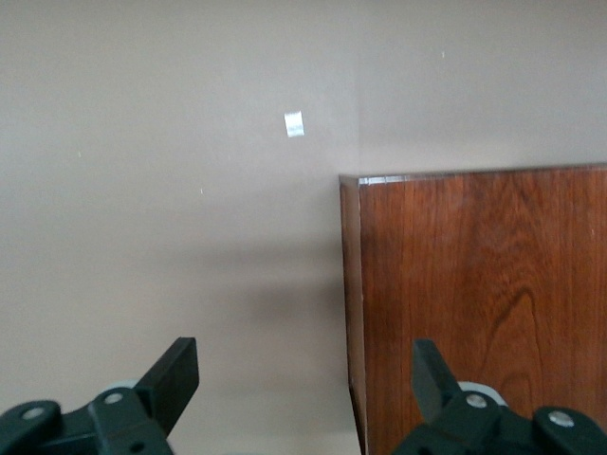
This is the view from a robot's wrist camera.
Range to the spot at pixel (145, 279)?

56.3 cm, roughly.

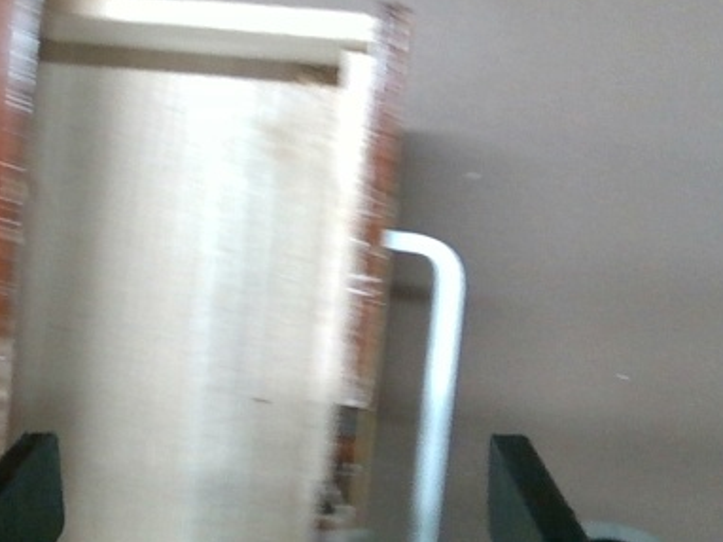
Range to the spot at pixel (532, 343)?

44.6 cm, roughly.

